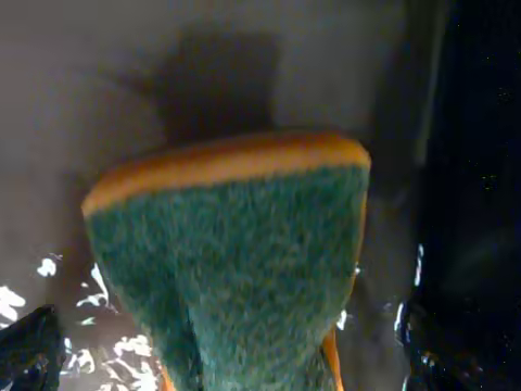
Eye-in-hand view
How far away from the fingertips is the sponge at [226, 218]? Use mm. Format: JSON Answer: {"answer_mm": 47}
